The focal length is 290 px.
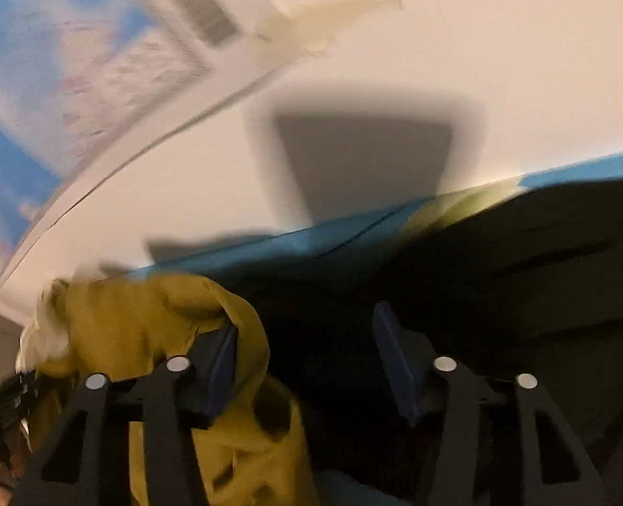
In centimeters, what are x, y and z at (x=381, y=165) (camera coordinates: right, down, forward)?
(3.2, -4.0, 12.9)

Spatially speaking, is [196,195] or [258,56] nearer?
[258,56]

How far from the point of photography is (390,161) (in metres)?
0.13

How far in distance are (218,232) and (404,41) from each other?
5.99 inches

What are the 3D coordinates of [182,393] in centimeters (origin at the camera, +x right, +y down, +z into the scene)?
(-3.4, 3.8, 6.7)

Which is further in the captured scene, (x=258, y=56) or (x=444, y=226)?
(x=444, y=226)

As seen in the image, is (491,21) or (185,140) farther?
(185,140)

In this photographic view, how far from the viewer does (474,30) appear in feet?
0.22

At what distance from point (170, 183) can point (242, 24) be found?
99 millimetres

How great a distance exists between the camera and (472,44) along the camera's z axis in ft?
0.23

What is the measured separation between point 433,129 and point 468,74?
29mm

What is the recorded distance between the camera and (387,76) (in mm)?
89

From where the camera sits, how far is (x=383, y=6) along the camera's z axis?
66 millimetres

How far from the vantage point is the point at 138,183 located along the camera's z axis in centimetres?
14.9

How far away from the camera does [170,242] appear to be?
7.92 inches

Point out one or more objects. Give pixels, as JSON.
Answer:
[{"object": "olive jacket", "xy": [140, 323]}, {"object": "black garment", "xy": [545, 285]}]

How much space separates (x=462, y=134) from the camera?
105 millimetres

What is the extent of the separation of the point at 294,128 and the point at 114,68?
8.5 cm
